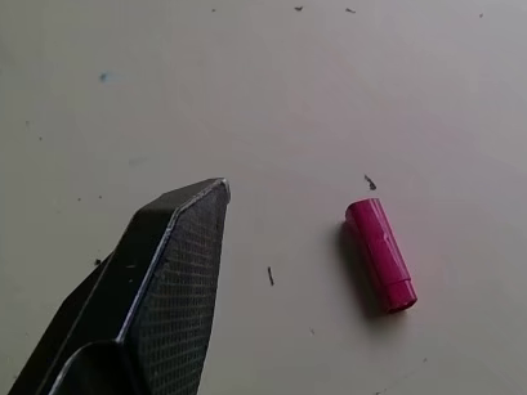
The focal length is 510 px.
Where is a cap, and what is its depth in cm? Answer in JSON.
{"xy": [379, 255], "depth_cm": 14.5}
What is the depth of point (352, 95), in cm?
18.9
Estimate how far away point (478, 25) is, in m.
0.217
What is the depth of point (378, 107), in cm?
18.7
